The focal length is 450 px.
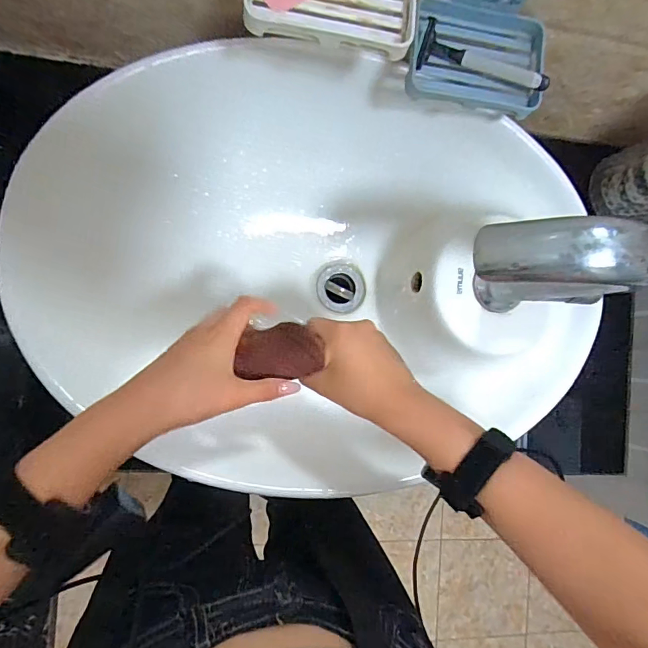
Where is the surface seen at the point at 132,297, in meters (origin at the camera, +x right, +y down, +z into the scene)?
(-0.207, -0.028, 0.491)

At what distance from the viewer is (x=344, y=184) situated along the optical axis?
542mm

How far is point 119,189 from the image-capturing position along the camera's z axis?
1.495 ft

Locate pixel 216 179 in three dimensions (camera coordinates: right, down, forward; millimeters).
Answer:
(-119, -161, 508)

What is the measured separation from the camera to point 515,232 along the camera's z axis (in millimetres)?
274

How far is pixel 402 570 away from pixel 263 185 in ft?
3.836

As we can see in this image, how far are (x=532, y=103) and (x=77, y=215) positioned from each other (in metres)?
0.441

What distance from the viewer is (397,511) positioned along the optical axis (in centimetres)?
127.6

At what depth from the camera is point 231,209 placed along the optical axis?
52.9 centimetres

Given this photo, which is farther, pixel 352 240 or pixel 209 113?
pixel 352 240

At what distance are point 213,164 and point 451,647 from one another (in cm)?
143.5

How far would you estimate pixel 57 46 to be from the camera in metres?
0.518

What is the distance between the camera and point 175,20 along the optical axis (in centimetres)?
46.2

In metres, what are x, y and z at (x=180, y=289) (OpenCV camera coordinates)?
(-0.166, -0.040, 0.524)

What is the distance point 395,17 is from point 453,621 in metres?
1.479

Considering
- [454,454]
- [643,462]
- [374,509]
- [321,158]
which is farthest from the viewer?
[374,509]

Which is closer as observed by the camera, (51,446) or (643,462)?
(51,446)

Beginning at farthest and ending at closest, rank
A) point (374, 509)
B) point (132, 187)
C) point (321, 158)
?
point (374, 509), point (321, 158), point (132, 187)

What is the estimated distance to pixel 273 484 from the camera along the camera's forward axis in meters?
0.434

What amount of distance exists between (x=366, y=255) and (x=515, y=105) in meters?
0.224

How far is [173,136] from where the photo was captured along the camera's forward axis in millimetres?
463

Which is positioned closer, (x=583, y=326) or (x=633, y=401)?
(x=583, y=326)

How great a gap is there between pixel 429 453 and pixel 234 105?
38.8cm
